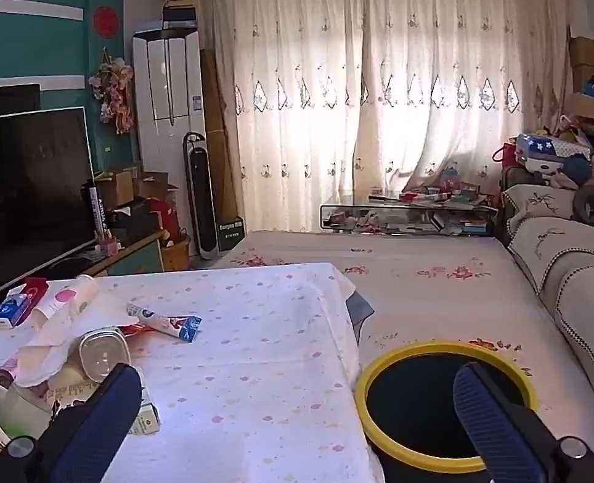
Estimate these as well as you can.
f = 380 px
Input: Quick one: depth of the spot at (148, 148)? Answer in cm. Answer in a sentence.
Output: The spot at (148, 148) lies at roughly 260.8cm from the camera.
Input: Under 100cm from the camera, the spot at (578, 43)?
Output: no
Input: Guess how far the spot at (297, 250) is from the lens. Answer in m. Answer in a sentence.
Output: Seen from the camera, the spot at (297, 250) lies at a depth of 2.390m.
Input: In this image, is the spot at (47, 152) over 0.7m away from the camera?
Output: yes
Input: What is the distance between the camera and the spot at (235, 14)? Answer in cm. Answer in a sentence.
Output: The spot at (235, 14) has a depth from the camera of 270.3cm.
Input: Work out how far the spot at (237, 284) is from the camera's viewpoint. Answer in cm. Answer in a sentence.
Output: From the viewpoint of this photo, the spot at (237, 284) is 60.3cm away.
